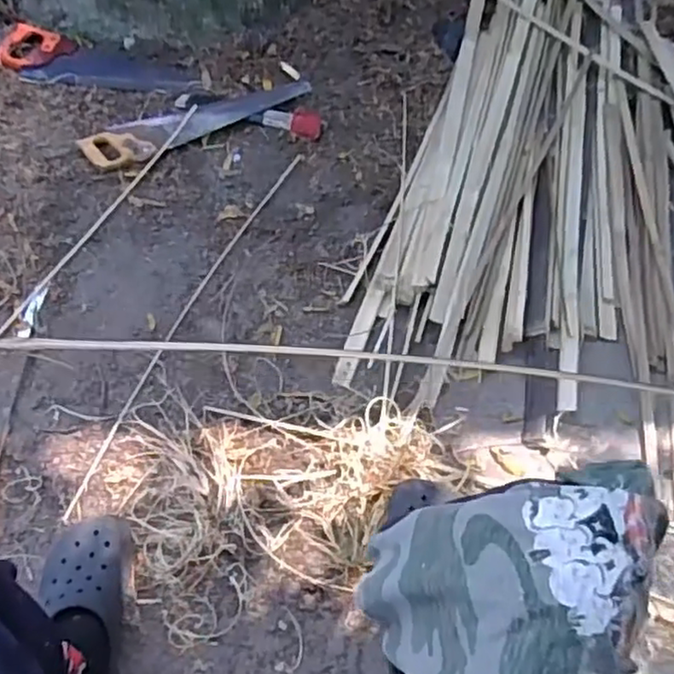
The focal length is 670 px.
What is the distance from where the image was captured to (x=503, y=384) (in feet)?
3.892

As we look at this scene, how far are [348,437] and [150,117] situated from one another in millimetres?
889

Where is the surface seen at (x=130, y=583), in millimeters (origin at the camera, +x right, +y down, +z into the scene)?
(-296, 352, 928)

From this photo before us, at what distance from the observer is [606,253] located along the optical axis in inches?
54.45

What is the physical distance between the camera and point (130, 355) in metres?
1.149

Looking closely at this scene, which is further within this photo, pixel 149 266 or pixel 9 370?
pixel 149 266

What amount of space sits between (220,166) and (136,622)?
951mm

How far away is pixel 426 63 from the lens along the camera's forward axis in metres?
1.630

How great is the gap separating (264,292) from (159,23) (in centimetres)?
82.8

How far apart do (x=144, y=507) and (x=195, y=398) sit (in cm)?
20.7

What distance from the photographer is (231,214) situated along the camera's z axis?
1.387m

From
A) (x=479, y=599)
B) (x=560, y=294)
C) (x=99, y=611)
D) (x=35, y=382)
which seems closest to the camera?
(x=479, y=599)

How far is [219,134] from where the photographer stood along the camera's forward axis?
4.947ft

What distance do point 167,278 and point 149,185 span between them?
0.830 ft

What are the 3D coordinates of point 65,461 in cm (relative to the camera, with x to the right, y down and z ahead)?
(-43.1, 19.9, 103.3)

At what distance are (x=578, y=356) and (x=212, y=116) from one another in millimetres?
922

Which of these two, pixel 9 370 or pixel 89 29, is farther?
pixel 89 29

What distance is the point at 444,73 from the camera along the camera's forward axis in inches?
63.58

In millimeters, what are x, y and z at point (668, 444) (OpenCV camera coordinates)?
(546, 180, 1146)

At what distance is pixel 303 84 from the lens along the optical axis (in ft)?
5.192

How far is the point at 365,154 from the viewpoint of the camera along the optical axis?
4.941ft

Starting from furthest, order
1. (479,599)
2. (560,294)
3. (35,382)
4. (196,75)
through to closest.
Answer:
1. (196,75)
2. (560,294)
3. (35,382)
4. (479,599)

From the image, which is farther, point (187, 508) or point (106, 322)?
point (106, 322)
